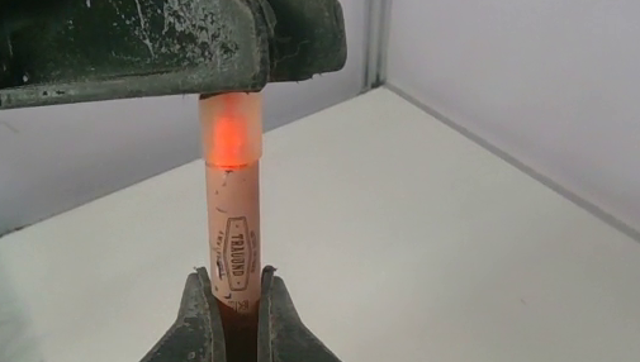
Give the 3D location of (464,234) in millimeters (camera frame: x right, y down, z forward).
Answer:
(174, 67, 692)

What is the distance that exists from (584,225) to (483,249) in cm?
13.5

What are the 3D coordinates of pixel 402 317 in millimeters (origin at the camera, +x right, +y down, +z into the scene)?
(87, 146, 591)

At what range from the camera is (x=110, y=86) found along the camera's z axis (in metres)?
0.11

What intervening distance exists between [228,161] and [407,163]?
71.2 cm

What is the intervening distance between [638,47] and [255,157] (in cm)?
64.8

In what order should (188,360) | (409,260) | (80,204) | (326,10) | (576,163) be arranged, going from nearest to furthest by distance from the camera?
(188,360) → (326,10) → (409,260) → (576,163) → (80,204)

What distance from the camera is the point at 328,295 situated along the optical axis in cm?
61.3

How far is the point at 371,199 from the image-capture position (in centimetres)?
74.4

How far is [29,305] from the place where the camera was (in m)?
0.59

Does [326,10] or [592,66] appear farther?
[592,66]

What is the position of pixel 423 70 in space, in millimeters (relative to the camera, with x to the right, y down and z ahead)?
(163, -177, 921)

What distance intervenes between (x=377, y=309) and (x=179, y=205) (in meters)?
0.31

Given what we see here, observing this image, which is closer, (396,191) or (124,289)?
(124,289)

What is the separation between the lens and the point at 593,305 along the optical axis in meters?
0.61

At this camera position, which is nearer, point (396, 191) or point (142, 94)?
point (142, 94)

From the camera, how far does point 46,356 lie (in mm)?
541

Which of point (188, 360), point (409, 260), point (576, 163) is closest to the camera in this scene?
point (188, 360)

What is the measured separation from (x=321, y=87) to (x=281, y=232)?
353mm

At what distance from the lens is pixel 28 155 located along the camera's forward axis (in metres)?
0.72

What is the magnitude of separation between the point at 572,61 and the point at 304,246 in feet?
1.28

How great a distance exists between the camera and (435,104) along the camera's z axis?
92.5 cm

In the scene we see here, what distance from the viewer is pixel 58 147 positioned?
2.429ft
